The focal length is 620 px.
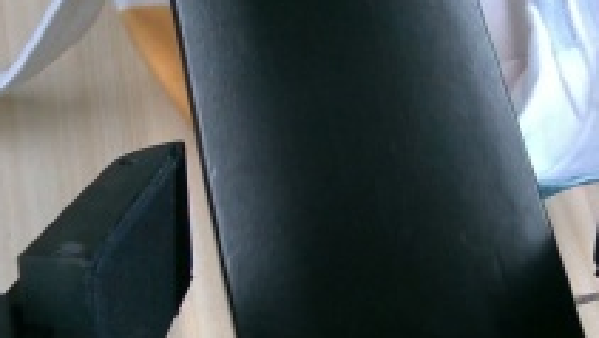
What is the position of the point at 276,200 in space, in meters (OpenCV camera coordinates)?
(-0.003, 0.004, 0.075)

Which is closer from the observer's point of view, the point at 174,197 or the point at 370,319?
the point at 370,319

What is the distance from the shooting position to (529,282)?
74 mm

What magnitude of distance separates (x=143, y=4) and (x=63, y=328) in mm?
179

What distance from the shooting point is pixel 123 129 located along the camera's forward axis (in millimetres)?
253

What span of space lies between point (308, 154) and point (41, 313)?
0.039 metres

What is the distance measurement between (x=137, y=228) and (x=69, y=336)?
1.7cm

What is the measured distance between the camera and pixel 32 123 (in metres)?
0.246

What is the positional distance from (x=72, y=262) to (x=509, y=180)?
55 mm

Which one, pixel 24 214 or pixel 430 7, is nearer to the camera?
pixel 430 7

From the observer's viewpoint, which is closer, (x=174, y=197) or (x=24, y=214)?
(x=174, y=197)

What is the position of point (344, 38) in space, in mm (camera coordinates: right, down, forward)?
(6, -17, 81)

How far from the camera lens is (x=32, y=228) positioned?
240mm

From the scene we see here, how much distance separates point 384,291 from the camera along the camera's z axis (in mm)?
73

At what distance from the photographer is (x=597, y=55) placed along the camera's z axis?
23.3 centimetres

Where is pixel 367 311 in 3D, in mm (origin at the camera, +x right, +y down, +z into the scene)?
(8, 17, 73)

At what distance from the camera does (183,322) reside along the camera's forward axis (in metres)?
0.246

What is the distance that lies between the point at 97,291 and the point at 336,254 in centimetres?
3.0

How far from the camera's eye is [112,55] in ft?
0.846

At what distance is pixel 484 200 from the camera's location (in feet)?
0.251

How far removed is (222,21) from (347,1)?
0.017 metres

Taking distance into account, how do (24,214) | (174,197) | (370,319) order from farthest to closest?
(24,214), (174,197), (370,319)

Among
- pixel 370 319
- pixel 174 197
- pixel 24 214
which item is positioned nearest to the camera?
pixel 370 319
